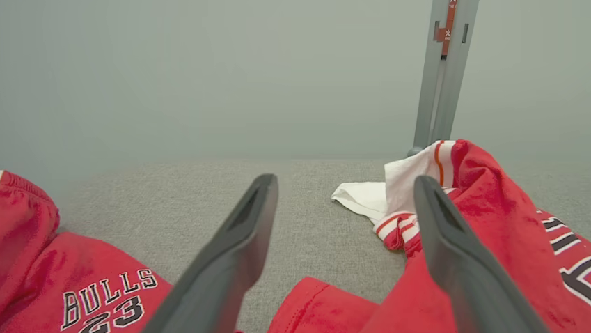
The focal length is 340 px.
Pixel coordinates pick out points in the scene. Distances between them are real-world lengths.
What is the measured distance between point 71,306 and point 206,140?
55.4 cm

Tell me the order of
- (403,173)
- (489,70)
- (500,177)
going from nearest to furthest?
(500,177), (403,173), (489,70)

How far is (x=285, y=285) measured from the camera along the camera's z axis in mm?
255

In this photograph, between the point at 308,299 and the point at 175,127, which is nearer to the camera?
the point at 308,299

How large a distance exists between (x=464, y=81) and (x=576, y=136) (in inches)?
11.61

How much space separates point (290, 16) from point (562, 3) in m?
0.497

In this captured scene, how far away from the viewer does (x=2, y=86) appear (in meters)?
0.750

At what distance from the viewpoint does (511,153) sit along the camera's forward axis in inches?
27.60

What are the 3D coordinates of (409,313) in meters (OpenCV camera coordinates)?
(0.059, 0.076, 0.169)

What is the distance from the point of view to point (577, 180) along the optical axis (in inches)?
14.35

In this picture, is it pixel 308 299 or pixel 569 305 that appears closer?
pixel 569 305

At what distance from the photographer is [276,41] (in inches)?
25.69

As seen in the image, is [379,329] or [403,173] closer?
[379,329]

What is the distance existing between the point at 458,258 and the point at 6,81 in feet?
3.085

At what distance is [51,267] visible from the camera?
0.830 ft

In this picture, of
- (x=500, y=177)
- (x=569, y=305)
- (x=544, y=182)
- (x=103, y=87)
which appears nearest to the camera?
(x=569, y=305)

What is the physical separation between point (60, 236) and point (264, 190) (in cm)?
25.9

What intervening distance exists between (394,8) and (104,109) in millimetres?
622

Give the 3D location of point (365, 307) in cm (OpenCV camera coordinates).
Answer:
(4.6, 9.2, 21.7)

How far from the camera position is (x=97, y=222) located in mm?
346

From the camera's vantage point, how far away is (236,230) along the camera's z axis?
8.3 cm

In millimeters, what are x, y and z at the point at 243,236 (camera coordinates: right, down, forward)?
(-12, 16, 80)

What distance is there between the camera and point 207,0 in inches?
24.79
